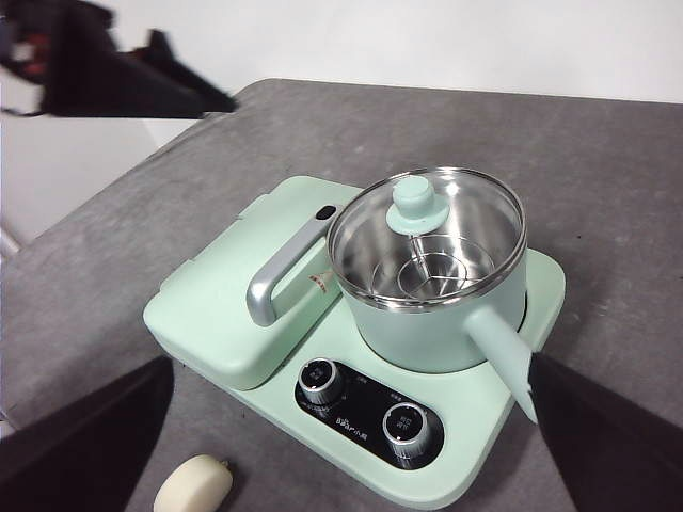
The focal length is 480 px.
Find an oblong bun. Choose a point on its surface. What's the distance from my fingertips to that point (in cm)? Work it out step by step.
Where the fingertips would meet: at (353, 370), depth ≈ 12.3 cm
Oblong bun: at (193, 485), depth ≈ 39.1 cm
Forward = object depth − fingertip depth = 39.1 − 12.3 = 26.8 cm
Right of the fingertips ≈ -12.7 cm
Down from the fingertips ≈ 15.8 cm
Total distance = √(forward² + right² + down²) = √(26.8² + (-12.7)² + 15.8²) = 33.6 cm
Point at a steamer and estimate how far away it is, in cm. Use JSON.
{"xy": [427, 321], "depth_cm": 34.1}
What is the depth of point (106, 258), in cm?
72.4
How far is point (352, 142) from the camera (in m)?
0.79
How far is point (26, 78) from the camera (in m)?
0.31
